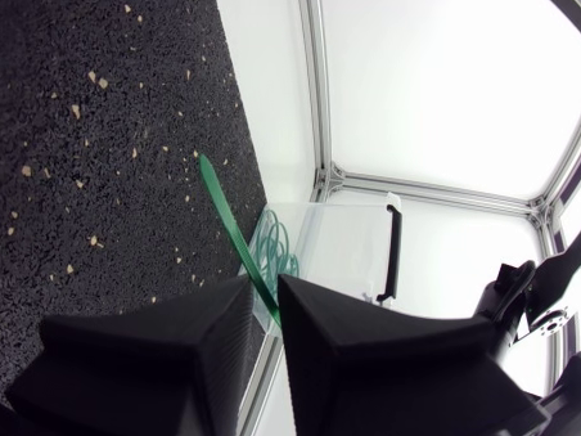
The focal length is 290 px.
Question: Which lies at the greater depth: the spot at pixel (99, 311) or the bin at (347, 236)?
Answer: bin at (347, 236)

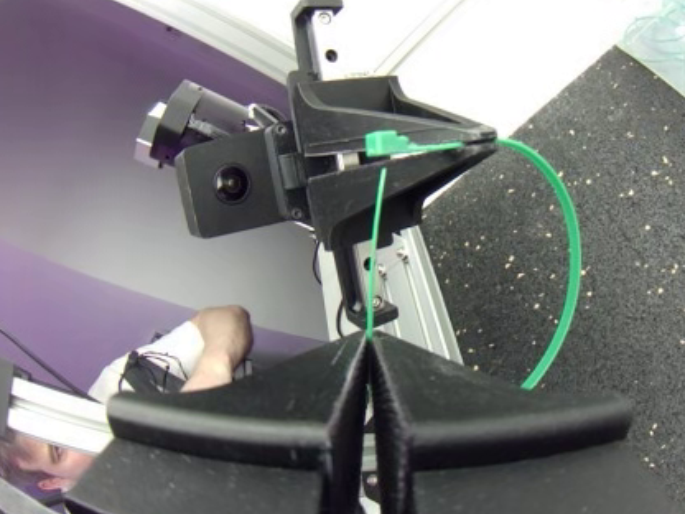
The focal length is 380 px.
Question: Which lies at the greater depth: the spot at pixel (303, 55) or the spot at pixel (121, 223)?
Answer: spot at pixel (121, 223)

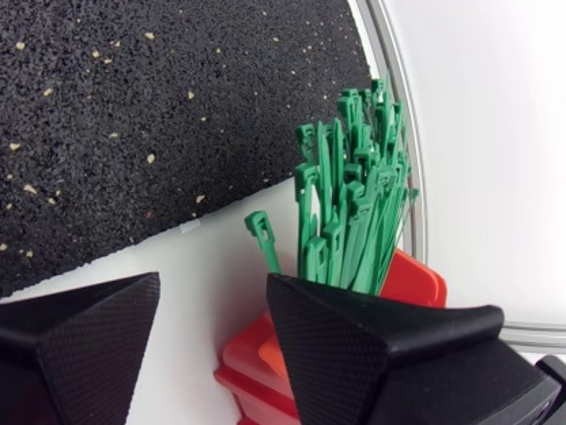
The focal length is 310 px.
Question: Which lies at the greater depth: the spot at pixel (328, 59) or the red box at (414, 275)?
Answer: spot at pixel (328, 59)

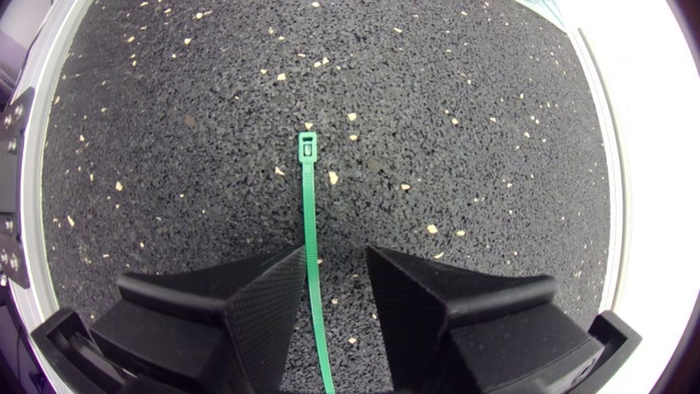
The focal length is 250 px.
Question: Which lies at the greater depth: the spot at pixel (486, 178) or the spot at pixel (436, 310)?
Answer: spot at pixel (486, 178)

